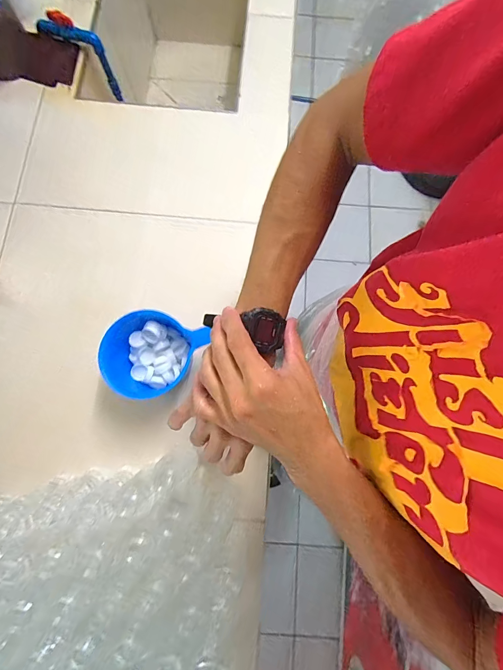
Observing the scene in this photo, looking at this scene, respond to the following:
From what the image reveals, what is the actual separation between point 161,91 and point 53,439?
1.24m

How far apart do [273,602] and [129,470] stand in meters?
1.08

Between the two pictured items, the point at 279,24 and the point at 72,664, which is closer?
the point at 72,664

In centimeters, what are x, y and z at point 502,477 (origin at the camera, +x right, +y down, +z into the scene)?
(14.9, 8.5, 20.2)

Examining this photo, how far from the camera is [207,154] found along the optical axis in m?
0.87

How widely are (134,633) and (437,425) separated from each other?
492 millimetres

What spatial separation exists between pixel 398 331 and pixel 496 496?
0.12m

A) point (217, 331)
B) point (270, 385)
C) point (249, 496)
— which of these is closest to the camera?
point (270, 385)

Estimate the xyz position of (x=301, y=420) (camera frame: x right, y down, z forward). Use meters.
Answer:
(0.042, 0.071, 0.279)

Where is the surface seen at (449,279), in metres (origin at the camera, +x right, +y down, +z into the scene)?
(0.126, -0.036, 0.210)

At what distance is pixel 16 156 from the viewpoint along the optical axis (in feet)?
2.81

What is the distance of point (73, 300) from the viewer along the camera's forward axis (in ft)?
2.73

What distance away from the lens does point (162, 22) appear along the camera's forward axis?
4.122ft

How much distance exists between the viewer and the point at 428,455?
0.25 meters

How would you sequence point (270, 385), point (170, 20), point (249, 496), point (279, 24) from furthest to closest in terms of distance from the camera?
point (170, 20) → point (279, 24) → point (249, 496) → point (270, 385)

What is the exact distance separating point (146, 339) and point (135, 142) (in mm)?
568

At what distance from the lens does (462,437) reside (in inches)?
8.91

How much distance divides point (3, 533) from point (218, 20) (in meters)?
1.71

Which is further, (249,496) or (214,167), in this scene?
(214,167)

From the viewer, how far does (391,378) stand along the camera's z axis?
0.959 ft

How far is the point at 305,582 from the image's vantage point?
53.82 inches

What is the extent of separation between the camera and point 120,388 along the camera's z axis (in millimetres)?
532

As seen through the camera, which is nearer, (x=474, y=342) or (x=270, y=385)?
(x=474, y=342)
